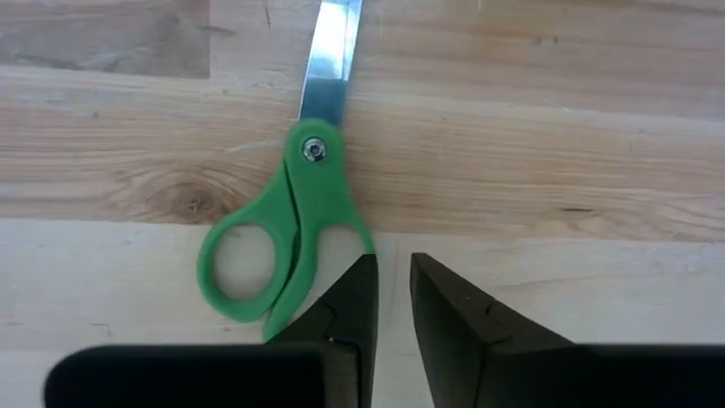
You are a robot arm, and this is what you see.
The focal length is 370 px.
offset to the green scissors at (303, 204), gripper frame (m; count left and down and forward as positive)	0.030, -0.017, 0.012
